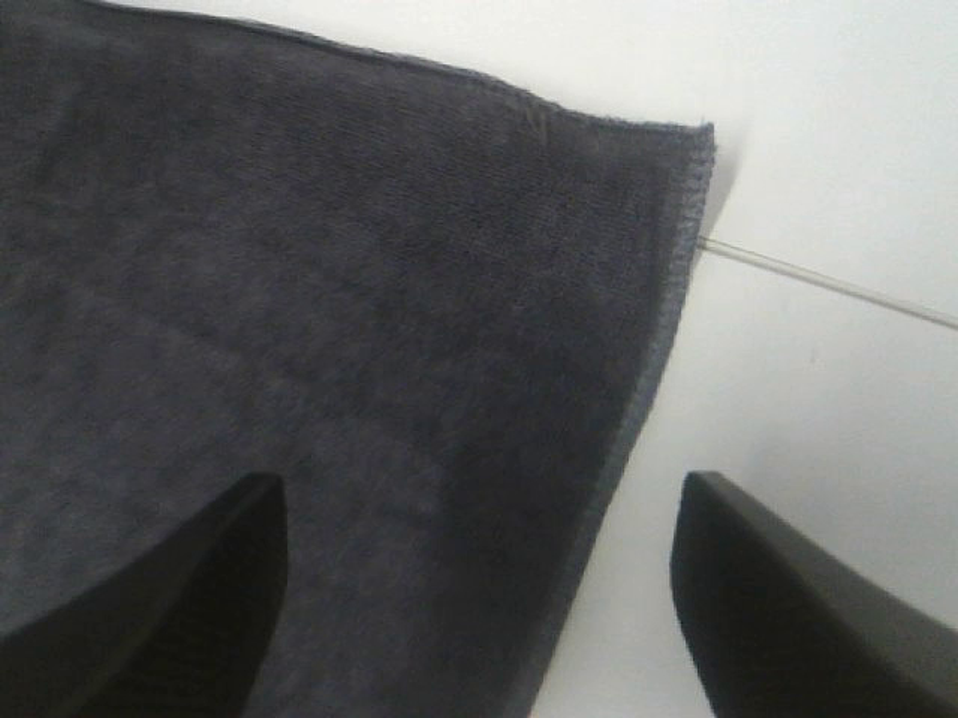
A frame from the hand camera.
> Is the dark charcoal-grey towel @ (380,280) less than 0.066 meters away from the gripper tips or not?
no
